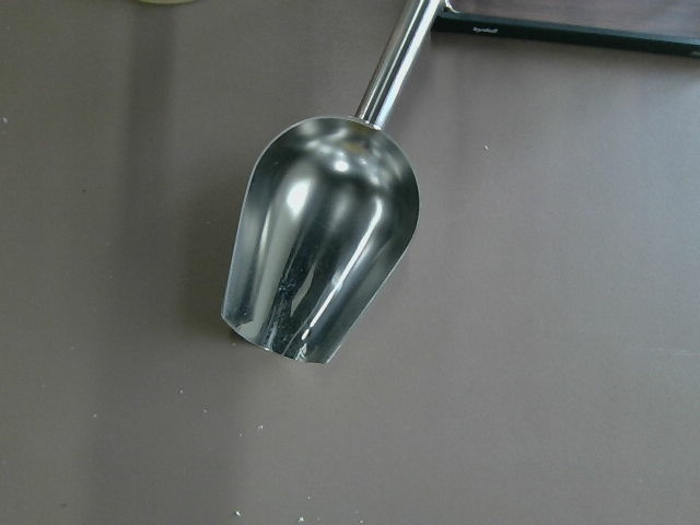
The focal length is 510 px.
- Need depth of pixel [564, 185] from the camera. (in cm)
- 32.9 cm.
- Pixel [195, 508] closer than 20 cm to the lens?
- Nope.
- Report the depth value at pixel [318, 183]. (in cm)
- 28.8 cm.
